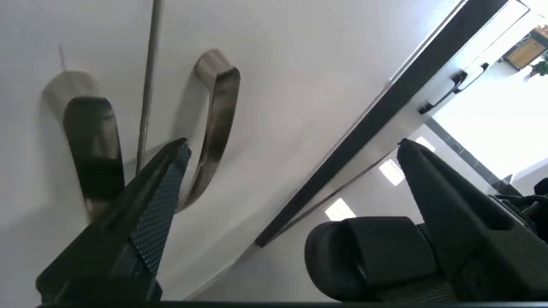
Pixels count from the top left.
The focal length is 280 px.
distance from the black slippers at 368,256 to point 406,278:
0.040 m.
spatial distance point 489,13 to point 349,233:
0.324 m.
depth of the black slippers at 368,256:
0.288 m.
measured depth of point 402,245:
0.301 m.
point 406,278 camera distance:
0.276 m.
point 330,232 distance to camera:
0.320 m.
